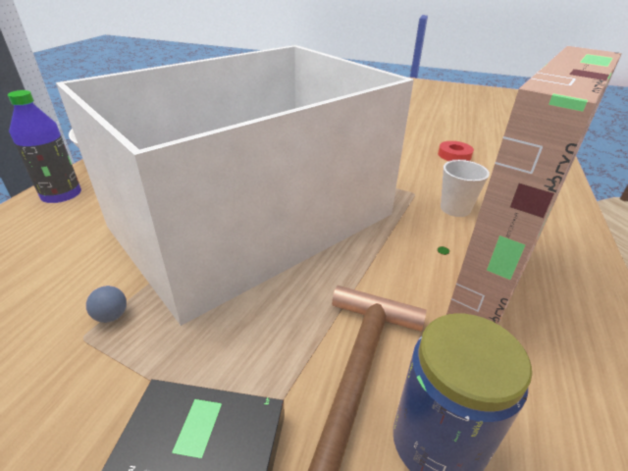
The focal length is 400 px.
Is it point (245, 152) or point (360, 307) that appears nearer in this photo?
point (245, 152)

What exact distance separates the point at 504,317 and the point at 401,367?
0.525ft

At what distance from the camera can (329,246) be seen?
1.959 ft

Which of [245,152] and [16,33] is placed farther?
[16,33]

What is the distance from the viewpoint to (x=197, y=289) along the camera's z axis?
1.519 ft

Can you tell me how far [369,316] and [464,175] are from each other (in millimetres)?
358

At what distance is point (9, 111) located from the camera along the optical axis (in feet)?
5.759

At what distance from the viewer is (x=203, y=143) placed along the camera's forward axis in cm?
37.9

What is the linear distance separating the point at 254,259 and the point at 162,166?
0.180 metres

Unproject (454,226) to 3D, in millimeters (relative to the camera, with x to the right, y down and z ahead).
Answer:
(231, -15, 652)

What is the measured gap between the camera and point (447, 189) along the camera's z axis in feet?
2.143

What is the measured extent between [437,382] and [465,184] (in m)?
0.424

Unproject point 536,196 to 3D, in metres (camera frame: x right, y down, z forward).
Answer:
(0.194, -0.034, 0.347)

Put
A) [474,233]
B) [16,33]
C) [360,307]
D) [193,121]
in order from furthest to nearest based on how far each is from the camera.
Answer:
[16,33]
[193,121]
[360,307]
[474,233]

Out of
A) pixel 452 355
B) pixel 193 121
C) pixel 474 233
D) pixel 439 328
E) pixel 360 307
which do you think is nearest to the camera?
pixel 452 355

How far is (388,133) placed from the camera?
561 mm

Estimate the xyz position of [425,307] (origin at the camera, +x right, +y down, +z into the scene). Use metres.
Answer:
(0.142, 0.092, 0.506)

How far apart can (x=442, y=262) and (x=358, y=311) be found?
0.172 metres

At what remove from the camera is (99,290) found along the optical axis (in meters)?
0.456

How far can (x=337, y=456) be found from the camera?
0.335 meters

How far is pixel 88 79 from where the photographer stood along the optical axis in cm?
51.3

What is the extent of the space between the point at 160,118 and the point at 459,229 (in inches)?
19.57
